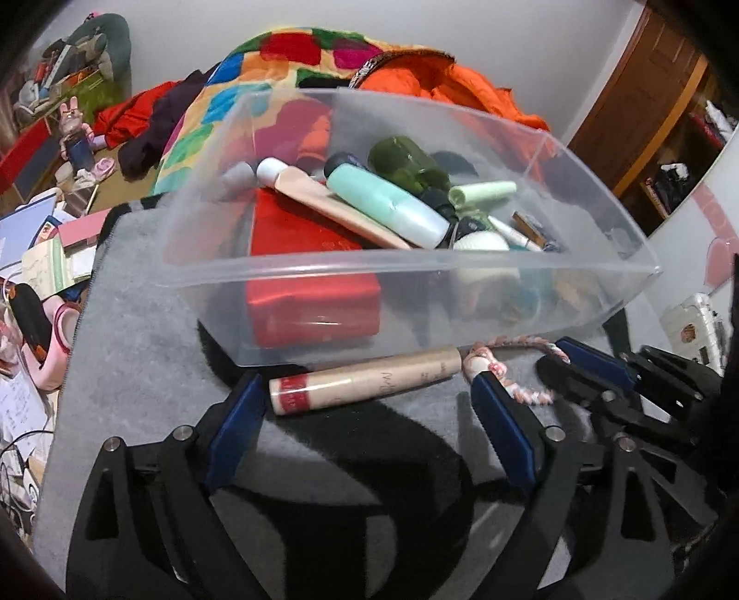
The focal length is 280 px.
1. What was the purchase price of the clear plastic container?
The photo cannot show its price
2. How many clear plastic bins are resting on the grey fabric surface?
There is one clear plastic bin on the grey fabric surface.
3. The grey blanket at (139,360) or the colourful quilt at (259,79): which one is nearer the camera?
grey blanket
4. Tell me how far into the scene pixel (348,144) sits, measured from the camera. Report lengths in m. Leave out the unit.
0.186
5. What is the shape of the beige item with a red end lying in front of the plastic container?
A long, narrow cylinder
